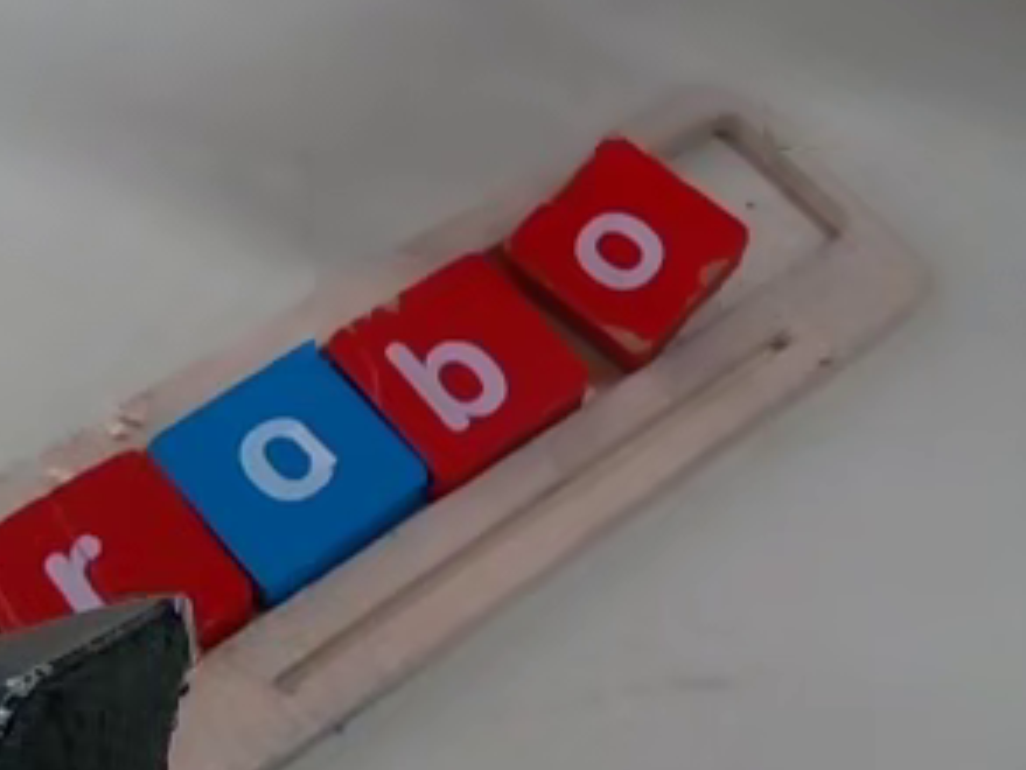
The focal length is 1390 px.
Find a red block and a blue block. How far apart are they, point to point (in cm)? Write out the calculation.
Red block: pixel (456, 358), depth: about 20.4 cm
Blue block: pixel (295, 470), depth: about 19.4 cm
Gap in the image plane: about 2.8 cm
Depth gap = 20.4 - 19.4 = 1.0 cm
Total distance = sqrt(gap in the image plane^2 + depth gap^2) = sqrt(2.8^2 + 1.0^2) = 3.0 cm
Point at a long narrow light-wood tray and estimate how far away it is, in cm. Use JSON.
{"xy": [824, 281], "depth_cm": 22.9}
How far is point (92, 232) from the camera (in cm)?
20.9
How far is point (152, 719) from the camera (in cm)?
9.3
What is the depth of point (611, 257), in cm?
21.9
